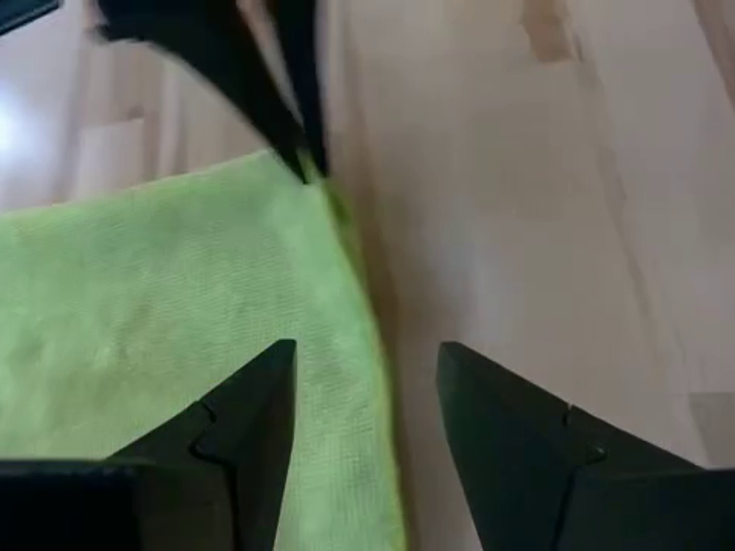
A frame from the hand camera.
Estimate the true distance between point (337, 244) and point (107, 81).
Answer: approximately 0.141m
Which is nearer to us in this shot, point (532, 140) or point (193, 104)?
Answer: point (532, 140)
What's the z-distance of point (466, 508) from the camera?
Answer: approximately 0.149m
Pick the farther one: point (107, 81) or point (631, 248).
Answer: point (107, 81)
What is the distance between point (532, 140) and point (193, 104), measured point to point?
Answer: approximately 0.138m
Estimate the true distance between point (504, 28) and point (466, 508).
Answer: approximately 0.171m
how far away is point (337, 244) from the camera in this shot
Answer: approximately 0.178m
